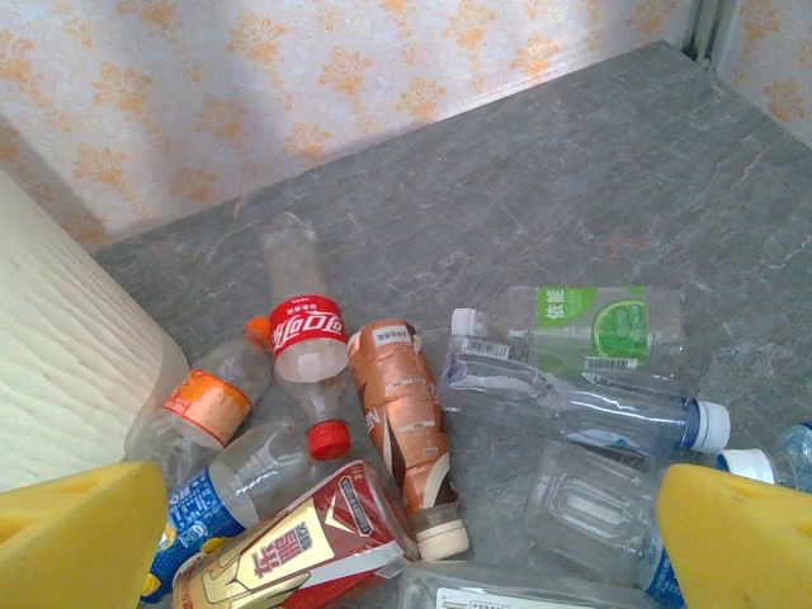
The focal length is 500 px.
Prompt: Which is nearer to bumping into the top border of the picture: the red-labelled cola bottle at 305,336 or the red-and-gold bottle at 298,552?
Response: the red-labelled cola bottle

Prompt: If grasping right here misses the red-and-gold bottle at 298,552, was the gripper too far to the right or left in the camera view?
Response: right

